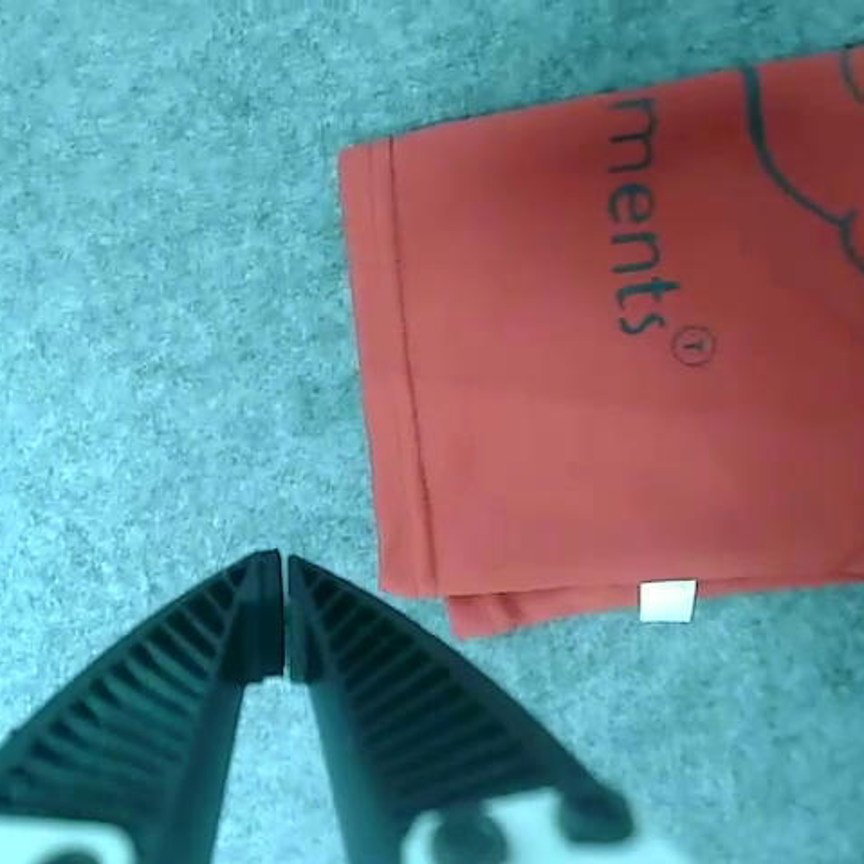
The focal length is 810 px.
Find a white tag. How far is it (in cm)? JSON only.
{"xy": [668, 603], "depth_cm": 22.7}
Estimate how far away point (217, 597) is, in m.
0.12
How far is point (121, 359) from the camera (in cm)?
28.5
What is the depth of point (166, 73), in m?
0.27
